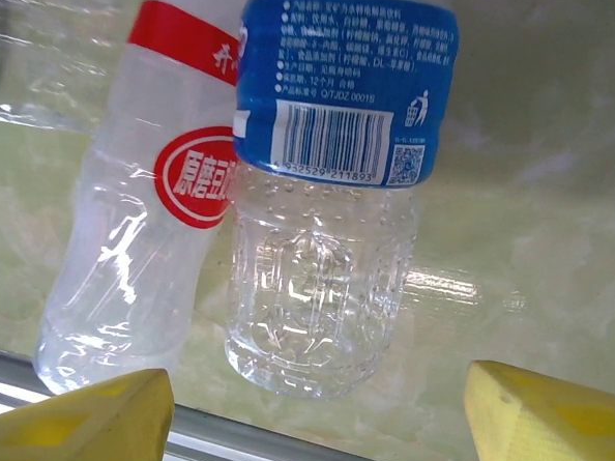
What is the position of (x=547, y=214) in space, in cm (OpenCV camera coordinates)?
(9.2, -0.6, 15.3)

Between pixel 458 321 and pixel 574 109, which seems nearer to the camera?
pixel 574 109

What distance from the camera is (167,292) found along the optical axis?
0.485 ft

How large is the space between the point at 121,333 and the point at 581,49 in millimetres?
189

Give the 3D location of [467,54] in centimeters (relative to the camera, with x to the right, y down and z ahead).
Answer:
(5.7, -6.3, 14.3)

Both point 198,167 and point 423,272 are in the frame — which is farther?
point 423,272

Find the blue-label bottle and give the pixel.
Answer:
[333,288]

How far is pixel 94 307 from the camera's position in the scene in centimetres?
14.5

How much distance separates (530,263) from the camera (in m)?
0.159

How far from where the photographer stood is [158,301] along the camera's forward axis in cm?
14.7

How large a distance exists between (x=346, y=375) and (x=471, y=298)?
7.1 centimetres

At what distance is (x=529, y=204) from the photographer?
0.153 m

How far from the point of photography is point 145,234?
13.7 cm

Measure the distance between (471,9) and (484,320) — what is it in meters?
0.121

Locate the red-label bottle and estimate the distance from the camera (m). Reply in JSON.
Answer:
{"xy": [121, 257], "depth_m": 0.140}

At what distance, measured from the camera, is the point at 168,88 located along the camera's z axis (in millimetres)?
122

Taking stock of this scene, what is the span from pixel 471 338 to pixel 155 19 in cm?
16.9

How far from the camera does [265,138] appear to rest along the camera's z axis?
108 mm

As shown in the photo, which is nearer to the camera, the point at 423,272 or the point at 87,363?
the point at 87,363
